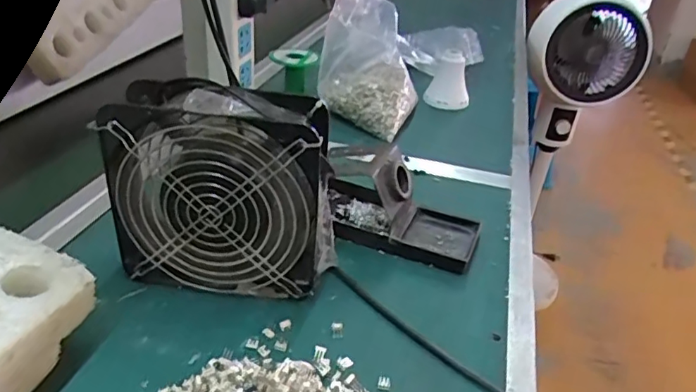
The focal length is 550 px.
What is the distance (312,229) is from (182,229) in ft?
0.312

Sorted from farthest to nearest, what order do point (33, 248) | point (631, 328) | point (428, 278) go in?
1. point (631, 328)
2. point (428, 278)
3. point (33, 248)

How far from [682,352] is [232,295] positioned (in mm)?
1496

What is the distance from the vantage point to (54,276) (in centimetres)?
33.7

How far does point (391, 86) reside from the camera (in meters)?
0.677

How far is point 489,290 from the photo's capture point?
0.450 metres

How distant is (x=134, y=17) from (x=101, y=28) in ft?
0.280

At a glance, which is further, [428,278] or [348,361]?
[428,278]

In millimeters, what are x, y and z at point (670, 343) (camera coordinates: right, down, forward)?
(893, 409, 1525)

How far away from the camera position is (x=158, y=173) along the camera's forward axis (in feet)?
1.230

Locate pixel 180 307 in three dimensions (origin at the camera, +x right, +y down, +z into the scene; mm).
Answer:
(-124, 82, 408)

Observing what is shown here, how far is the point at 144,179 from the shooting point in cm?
38.0

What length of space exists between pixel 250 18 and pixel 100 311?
0.342m

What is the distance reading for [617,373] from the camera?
1.382m

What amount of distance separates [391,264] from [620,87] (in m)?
1.144

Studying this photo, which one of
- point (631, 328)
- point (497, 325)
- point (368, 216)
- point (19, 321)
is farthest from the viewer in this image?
point (631, 328)

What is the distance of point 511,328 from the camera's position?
41.6cm

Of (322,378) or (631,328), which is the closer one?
(322,378)

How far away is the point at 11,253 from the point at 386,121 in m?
0.437

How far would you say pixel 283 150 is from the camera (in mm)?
358

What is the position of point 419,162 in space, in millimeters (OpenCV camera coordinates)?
(81, -38, 625)

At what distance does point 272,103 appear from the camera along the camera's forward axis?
0.393m

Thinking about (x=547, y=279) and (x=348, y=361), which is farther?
(x=547, y=279)
